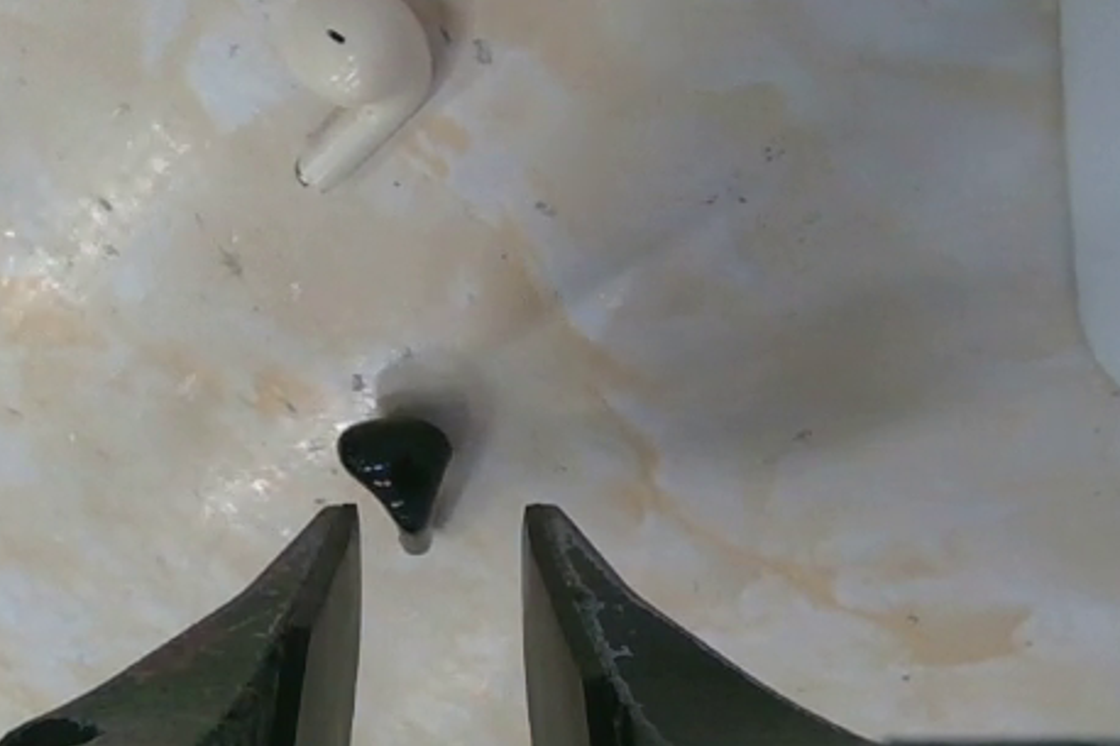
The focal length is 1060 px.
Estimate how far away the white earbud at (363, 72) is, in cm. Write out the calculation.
Actual size ≈ 1.6 cm
Endpoints: (301, 81), (432, 64)
Size in the image = √((432 - 301)² + (81 - 64)²) = 132 px
Depth = focal length · actual size / size in the image = 1060 · 1.6 / 132 = 12.8 cm
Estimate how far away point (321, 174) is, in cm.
14.3
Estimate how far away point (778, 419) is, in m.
0.149
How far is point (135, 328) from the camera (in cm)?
18.0
